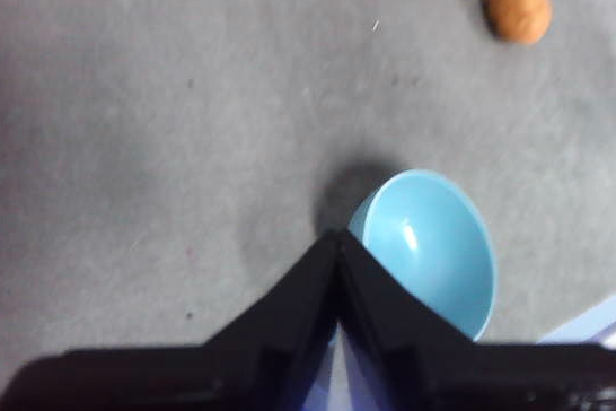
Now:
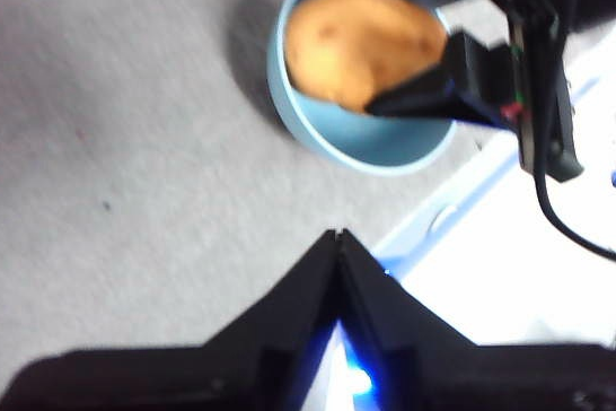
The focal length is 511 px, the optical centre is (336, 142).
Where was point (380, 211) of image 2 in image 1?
hidden
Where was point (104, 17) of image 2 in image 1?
[232, 170]
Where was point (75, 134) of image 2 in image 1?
[185, 251]
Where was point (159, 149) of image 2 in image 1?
[240, 280]
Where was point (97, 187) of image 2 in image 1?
[187, 298]
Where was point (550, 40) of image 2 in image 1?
moved
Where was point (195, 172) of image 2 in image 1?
hidden
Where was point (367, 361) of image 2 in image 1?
on the gripper
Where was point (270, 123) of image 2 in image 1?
hidden
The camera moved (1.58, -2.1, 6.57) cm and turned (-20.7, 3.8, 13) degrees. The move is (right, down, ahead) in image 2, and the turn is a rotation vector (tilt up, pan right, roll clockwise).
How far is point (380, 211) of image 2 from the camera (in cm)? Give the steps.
Match in image 1: hidden, so can't triangulate
Depth by eye ≈ 33.0 cm
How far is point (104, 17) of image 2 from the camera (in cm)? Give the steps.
Match in image 1: (232, 170)
Lens distortion: small
With the camera's turn undone = (232, 170) rotated by (20.7, -3.8, -13) degrees = (179, 10)
Parallax in x = 179 - 104 = 75 px
Pixels from centre = 179 - 336 = -157 px
Depth = (focal length * move right - pixels from centre * move ahead) / parallax = (511 * 1.58 - (-157) * 6.57) / 75 = (807.38 - (-1031.49)) / 75 = 1838.87 / 75 = 24.5 cm
